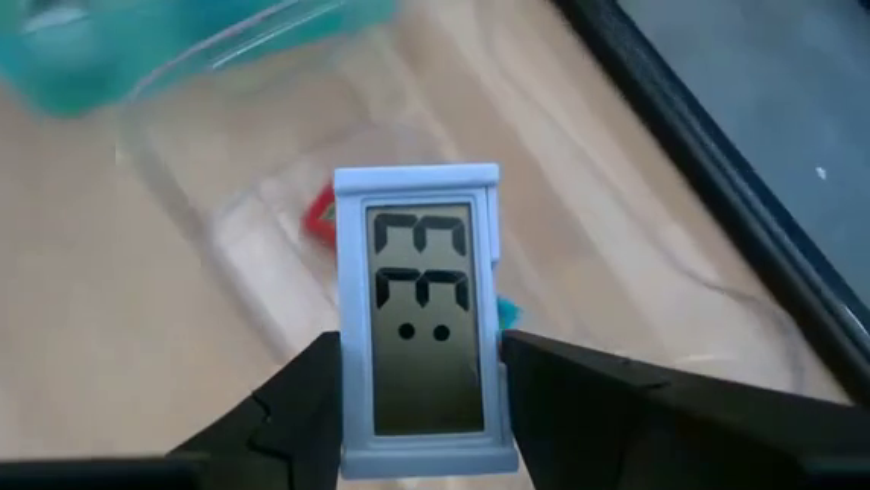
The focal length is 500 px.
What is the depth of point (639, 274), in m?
0.329
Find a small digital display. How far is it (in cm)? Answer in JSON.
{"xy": [419, 235], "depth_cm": 10.4}
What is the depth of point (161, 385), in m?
0.248
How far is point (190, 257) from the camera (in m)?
0.271
